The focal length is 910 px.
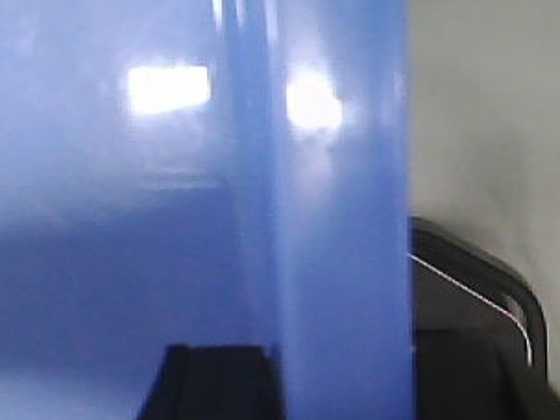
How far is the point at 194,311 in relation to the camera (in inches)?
5.84

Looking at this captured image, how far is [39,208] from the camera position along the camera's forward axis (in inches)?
5.72

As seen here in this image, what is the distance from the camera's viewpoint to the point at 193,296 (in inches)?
5.83

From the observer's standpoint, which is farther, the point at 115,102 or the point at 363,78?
the point at 115,102

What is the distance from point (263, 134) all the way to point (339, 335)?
1.64 inches

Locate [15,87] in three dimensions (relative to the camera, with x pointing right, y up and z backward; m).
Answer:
(-0.040, 0.019, -0.140)

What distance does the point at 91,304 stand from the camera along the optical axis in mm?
150

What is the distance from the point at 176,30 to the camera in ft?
0.446

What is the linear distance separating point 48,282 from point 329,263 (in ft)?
0.222

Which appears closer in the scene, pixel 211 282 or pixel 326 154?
pixel 326 154

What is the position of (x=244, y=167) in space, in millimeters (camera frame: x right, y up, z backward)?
(-5, 6, -139)

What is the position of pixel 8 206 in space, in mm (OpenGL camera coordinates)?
(-42, 1, -146)

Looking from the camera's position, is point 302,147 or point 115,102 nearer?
point 302,147

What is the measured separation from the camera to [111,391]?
15.6cm

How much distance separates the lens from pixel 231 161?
13.9 centimetres

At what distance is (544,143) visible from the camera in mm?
955

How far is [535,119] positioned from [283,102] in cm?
90.3

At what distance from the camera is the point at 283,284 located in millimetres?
98

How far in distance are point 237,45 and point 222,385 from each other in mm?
55

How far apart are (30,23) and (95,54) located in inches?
0.41
